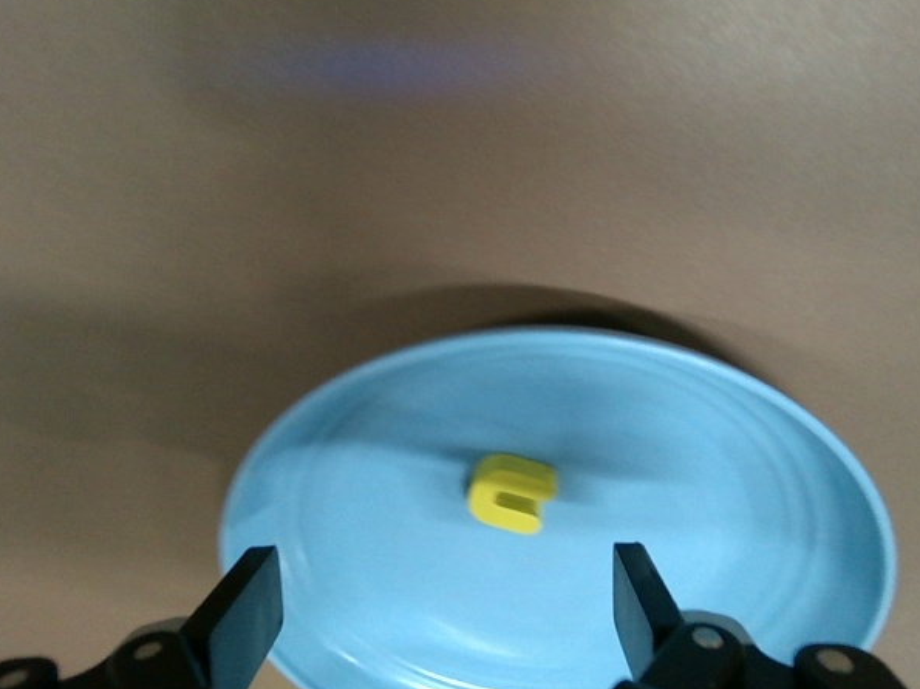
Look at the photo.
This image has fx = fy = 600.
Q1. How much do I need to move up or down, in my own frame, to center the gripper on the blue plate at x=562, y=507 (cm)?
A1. Up by 0.5 centimetres.

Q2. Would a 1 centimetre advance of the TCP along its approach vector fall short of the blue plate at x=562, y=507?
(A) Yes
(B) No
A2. A

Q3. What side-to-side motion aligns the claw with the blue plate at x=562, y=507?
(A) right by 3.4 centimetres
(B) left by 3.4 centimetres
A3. A

